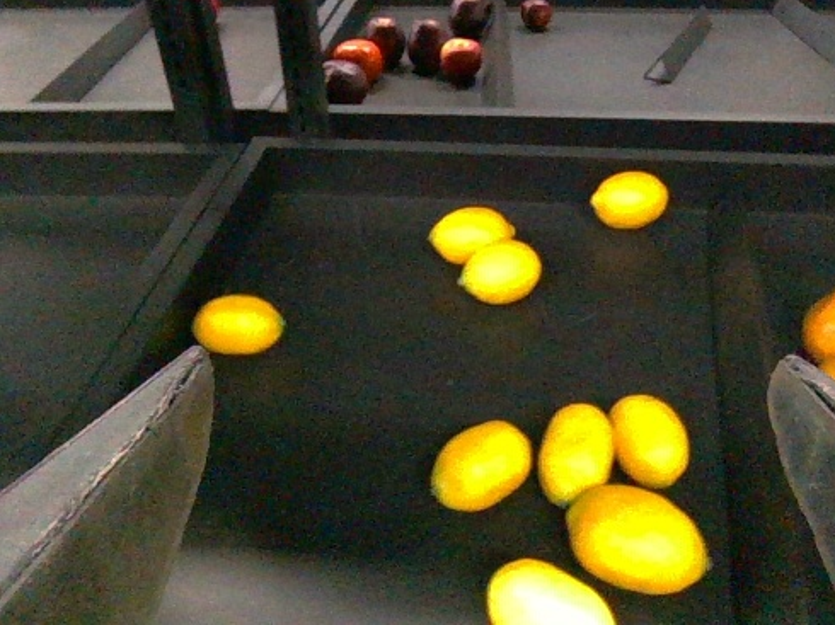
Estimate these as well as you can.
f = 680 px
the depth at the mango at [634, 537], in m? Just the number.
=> 0.450
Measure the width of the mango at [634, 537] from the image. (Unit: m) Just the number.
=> 0.068
